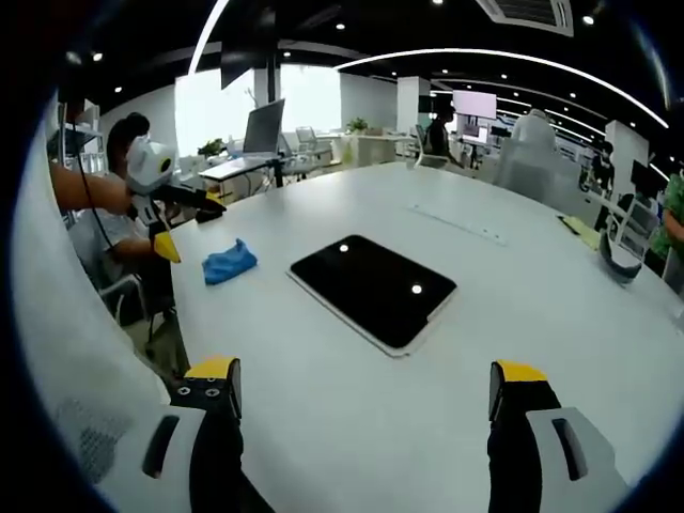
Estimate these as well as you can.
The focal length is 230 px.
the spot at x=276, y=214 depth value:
566 millimeters
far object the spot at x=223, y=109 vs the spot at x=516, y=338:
the spot at x=223, y=109
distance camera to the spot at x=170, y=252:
214 millimeters
